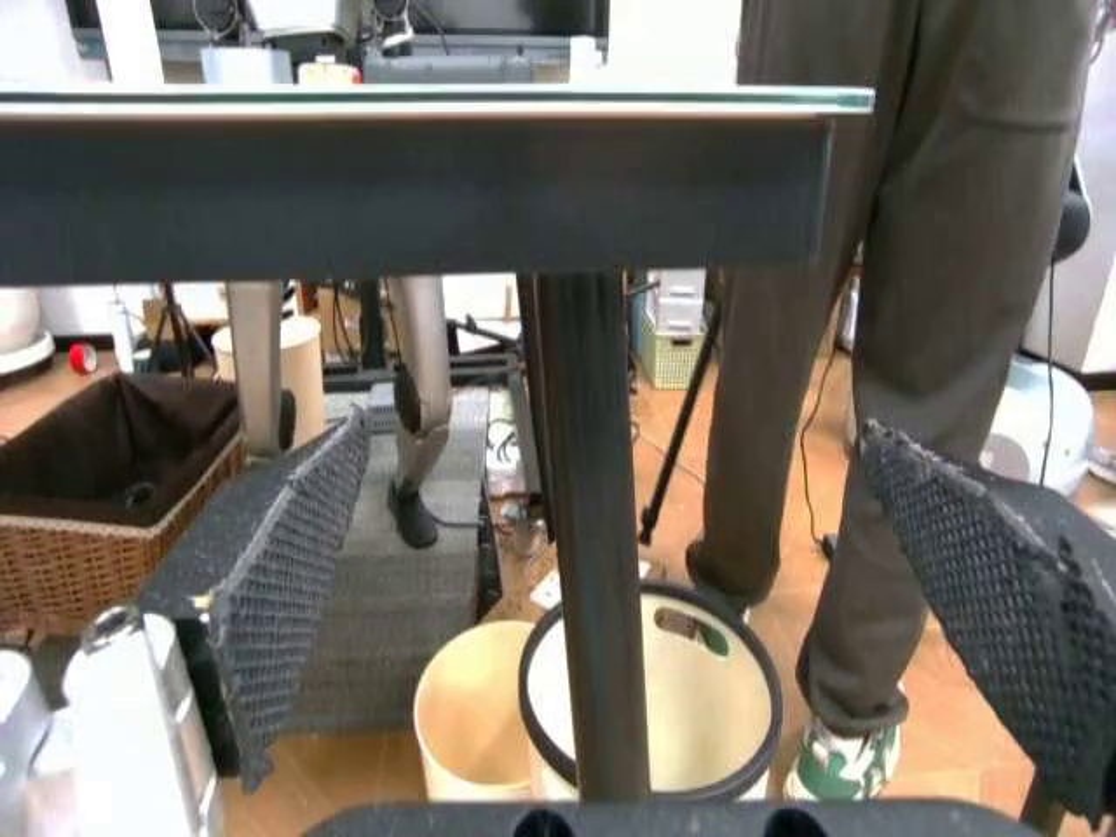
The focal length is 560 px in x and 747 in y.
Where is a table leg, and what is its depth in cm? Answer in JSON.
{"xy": [579, 309], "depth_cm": 27.2}
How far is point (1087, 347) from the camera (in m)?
2.286
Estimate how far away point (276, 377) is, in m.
0.982
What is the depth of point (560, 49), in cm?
220.8
